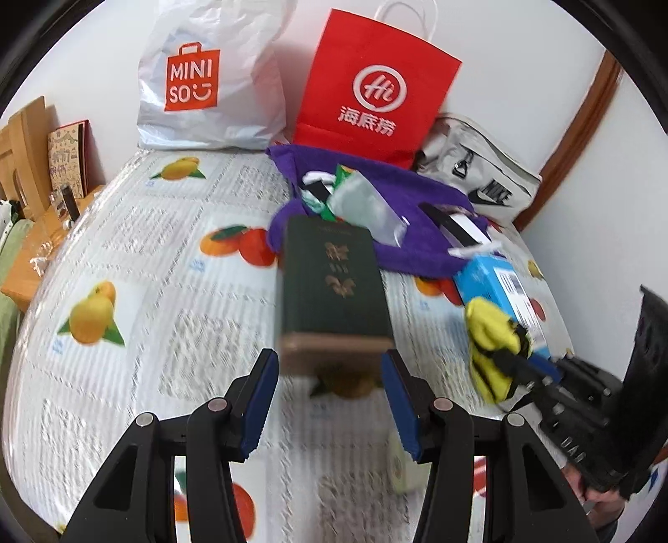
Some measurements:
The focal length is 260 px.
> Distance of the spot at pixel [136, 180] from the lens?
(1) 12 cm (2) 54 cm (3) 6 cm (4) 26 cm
(4)
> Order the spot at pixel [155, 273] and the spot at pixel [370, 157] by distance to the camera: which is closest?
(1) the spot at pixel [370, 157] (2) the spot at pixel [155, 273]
(2)
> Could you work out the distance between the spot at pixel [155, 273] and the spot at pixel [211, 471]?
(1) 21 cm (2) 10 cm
(1)
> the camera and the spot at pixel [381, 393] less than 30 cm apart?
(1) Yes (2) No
(1)
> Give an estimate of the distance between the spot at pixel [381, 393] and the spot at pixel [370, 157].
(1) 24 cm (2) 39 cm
(2)
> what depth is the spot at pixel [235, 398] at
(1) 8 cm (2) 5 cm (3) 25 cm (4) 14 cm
(1)
